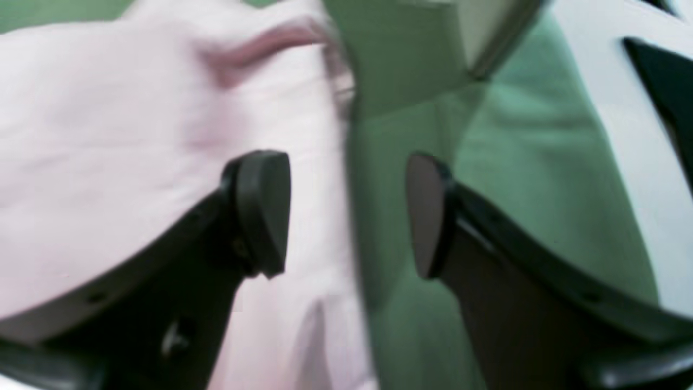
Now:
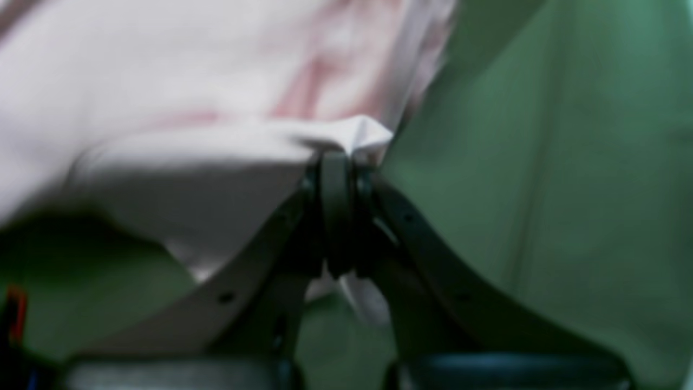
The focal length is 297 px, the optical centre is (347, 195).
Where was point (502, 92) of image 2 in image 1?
[412, 324]
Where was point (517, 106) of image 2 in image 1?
[432, 338]
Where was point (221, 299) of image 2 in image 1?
on the gripper
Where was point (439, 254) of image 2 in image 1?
on the gripper
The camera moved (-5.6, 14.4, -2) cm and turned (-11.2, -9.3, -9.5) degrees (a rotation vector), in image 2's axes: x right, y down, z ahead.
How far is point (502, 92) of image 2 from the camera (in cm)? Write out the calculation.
Same point in image 1: (412, 324)
Lens distortion: small
Corrected for the turn = (412, 324) rotated by (11.2, 9.3, 9.5) degrees = (441, 276)
Parallax in y = 276 - 92 = 184 px
Pixels from centre = 276 - 195 = 81 px
Depth = (focal length × move down - pixels from centre × move ahead) / parallax = (297 × 14.4 - 81 × (-2)) / 184 = (4276.8 - (-162)) / 184 = 4438.8 / 184 = 24.1 cm
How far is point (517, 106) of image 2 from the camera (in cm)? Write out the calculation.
Same point in image 1: (432, 338)
Lens distortion: small
Corrected for the turn = (432, 338) rotated by (11.2, 9.3, 9.5) degrees = (458, 293)
Parallax in y = 293 - 106 = 187 px
Pixels from centre = 293 - 195 = 98 px
Depth = (focal length × move down - pixels from centre × move ahead) / parallax = (297 × 14.4 - 98 × (-2)) / 187 = (4276.8 - (-196)) / 187 = 4472.8 / 187 = 23.9 cm
